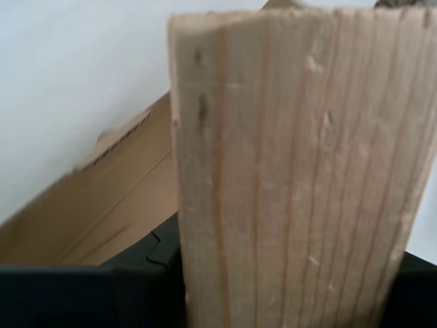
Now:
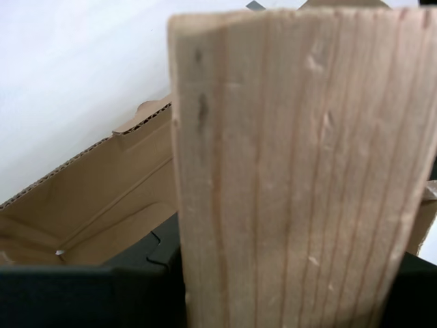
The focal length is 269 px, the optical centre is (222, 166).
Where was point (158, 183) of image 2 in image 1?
[129, 206]
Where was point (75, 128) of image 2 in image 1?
[38, 160]
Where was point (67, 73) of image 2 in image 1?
[23, 103]
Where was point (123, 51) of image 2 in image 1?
[81, 75]
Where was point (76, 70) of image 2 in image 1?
[33, 99]
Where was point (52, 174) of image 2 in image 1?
[13, 218]
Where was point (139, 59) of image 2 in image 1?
[98, 81]
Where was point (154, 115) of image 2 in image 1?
[114, 145]
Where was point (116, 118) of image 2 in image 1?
[80, 145]
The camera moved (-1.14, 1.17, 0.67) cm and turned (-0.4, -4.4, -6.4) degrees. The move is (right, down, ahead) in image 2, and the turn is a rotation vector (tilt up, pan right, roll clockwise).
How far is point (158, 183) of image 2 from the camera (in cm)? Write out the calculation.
Same point in image 1: (129, 206)
Lens distortion: small
Without the rotation = (129, 206) rotated by (0.4, 4.4, 6.4) degrees = (148, 194)
Disparity in y = 194 - 183 = 11 px
Pixels from centre = 194 - 166 = 28 px
Depth = (focal length * move down - pixels from centre * move ahead) / disparity = (269 * 1.17 - 28 * 0.67) / 11 = (314.73 - 18.76) / 11 = 295.97 / 11 = 26.9 cm
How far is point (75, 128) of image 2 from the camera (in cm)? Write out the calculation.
Same point in image 1: (38, 160)
Lens distortion: small
Without the rotation = (38, 160) rotated by (0.4, 4.4, 6.4) degrees = (69, 140)
Disparity in y = 140 - 128 = 12 px
Pixels from centre = 140 - 166 = -26 px
Depth = (focal length * move down - pixels from centre * move ahead) / disparity = (269 * 1.17 - (-26) * 0.67) / 12 = (314.73 - (-17.42)) / 12 = 332.15 / 12 = 27.7 cm
